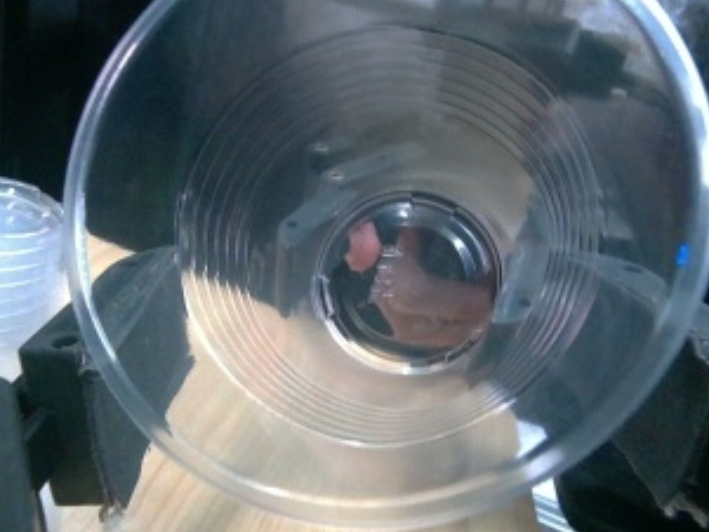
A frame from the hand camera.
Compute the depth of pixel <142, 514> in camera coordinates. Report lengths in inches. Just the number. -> 10.9
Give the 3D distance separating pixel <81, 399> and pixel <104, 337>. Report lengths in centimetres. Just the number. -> 0.9
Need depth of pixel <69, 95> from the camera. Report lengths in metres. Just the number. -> 1.356
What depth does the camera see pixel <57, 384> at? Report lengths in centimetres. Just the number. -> 7.1
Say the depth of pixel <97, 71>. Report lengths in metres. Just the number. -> 1.325
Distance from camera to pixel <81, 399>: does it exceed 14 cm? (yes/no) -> no
